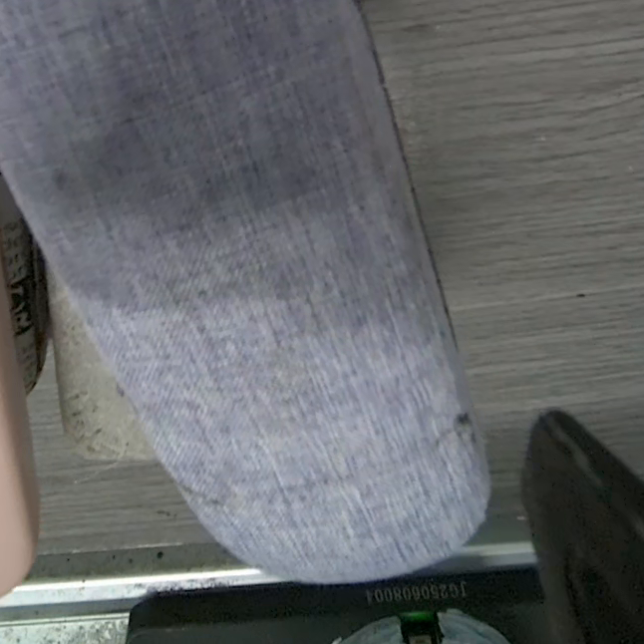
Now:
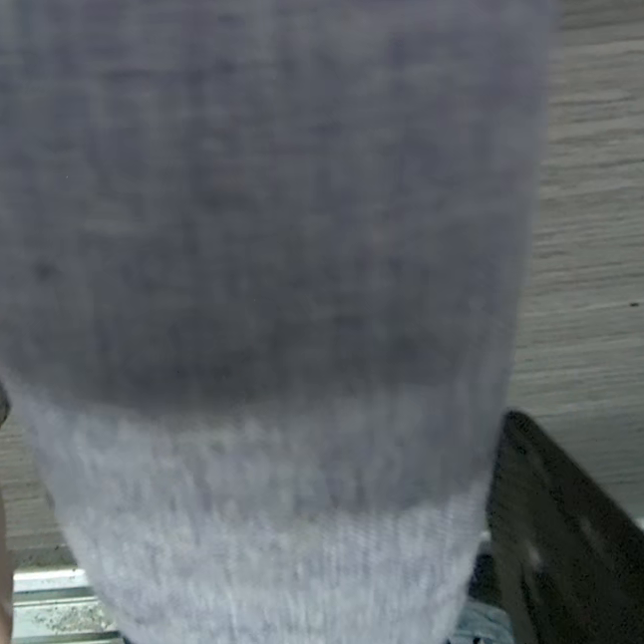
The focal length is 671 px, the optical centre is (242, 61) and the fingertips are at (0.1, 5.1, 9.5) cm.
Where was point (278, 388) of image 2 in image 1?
[225, 233]
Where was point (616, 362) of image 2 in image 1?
[572, 355]
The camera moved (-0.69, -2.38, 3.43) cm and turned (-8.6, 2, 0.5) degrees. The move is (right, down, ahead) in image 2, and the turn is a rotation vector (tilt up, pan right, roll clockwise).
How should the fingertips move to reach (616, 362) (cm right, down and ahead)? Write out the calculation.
In image 1: (572, 355)
Lens distortion: small
With the camera's turn undone = (572, 355) rotated by (8.6, -2, -0.5) degrees = (530, 235)
Parallax in y = 235 − 362 = -127 px
Pixels from centre = 235 − 61 = 174 px
Depth = (focal length × move down − pixels from centre × move ahead) / parallax = (671 × (-2.38) − 174 × 3.43) / (-127) = (-1596.98 − 596.82) / (-127) = -2193.8 / (-127) = 17.3 cm
Right of the camera ≈ 9.7 cm
Down from the camera ≈ 7.3 cm
Offset = (right, down, depth) − fingertips = (9.7, 7.3, 17.3) − (0.1, 5.1, 9.5) = (9.6, 2.2, 7.8) cm
Would closing now pinch that exact spot? no
